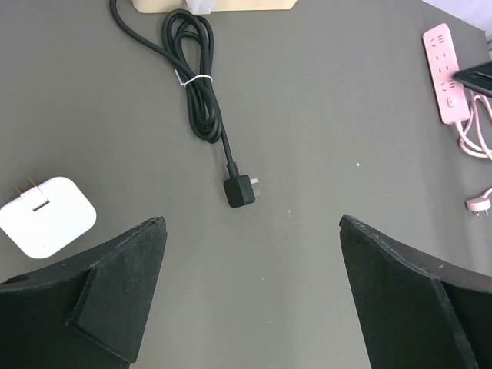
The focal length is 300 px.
What length does the pink socket block have in meters?
Answer: The overall length of the pink socket block works out to 0.200 metres.
How far does the pink socket block lie from the point of view of this shot in meters?
Answer: Judging by eye, the pink socket block is 0.604 metres from the camera.
